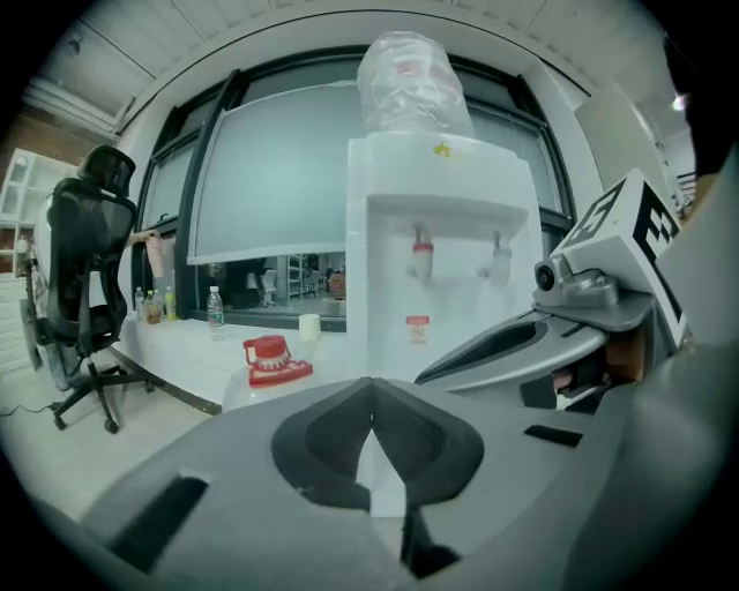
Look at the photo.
Can the camera see the cup right now? (yes/no) -> yes
What distance is the spot at pixel column 507, row 176 from the camera at? Use inches. Roughly is fine. -> 7
Quick one: depth of the spot at pixel column 351, row 194? Use inches. Roughly is fine. -> 8
